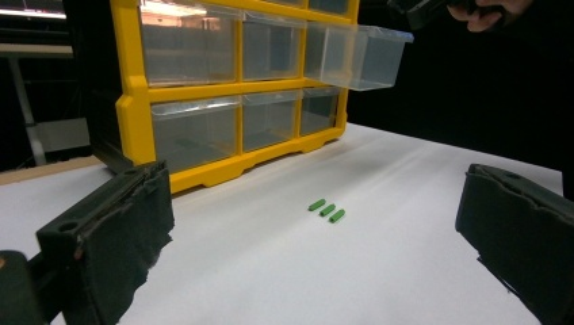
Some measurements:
Please give distance of the point at column 221, row 88 from the drawer near column 355, row 56. Reply in plain English.
Answer: Around 181 mm, point to point.
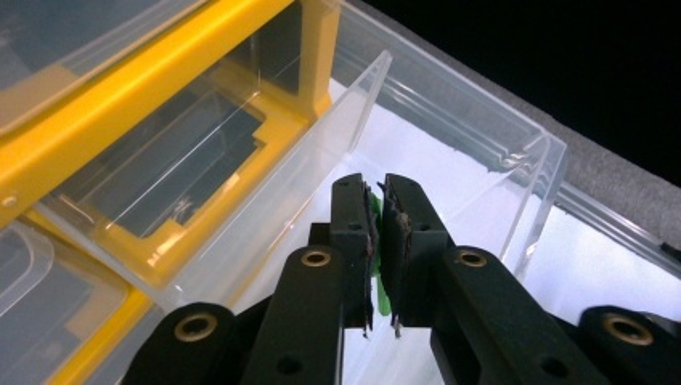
Please give distance of the point at column 564, row 64 from the point at column 347, row 114. Reply in plain English.
Answer: Around 1152 mm, point to point.
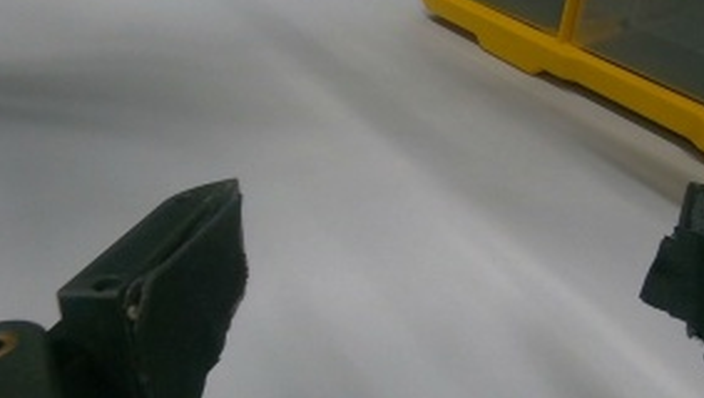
Please give distance of the point at column 613, row 50 from the point at column 143, row 6. Reply in plain English.
Answer: Around 365 mm, point to point.
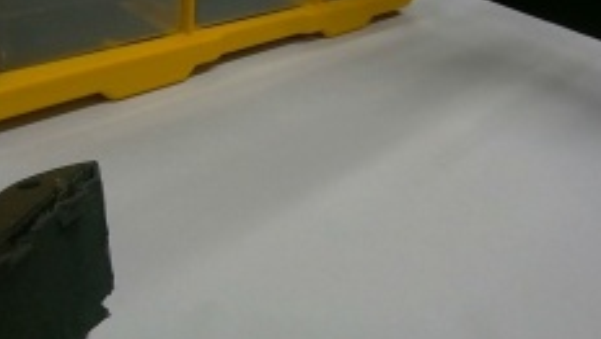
Please give distance of the point at column 71, row 24 from the point at column 496, row 130. Reply in plain English.
Answer: Around 257 mm, point to point.
